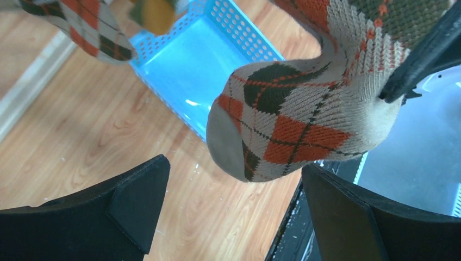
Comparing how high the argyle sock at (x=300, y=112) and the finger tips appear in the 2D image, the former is higher.
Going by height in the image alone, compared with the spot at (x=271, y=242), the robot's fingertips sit higher.
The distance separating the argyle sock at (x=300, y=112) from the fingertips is 6.6 centimetres.
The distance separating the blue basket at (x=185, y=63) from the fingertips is 35.6 centimetres.
